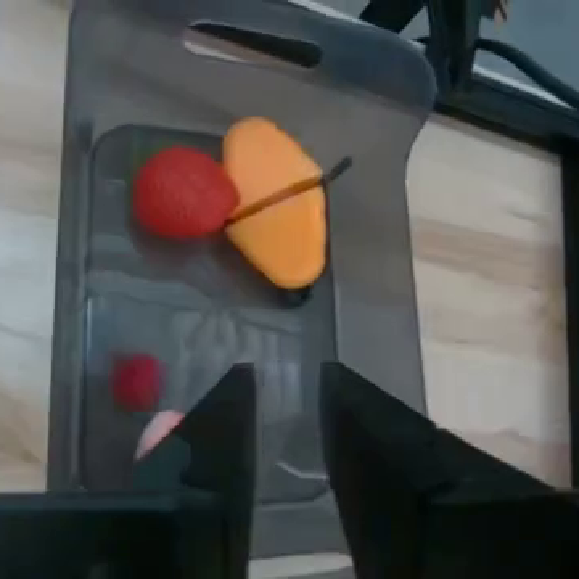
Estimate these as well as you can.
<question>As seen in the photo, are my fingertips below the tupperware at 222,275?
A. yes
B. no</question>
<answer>A.</answer>
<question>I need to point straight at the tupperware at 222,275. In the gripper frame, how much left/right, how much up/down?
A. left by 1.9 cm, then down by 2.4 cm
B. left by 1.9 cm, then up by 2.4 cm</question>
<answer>A.</answer>
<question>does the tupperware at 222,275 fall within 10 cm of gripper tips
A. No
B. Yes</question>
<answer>A.</answer>
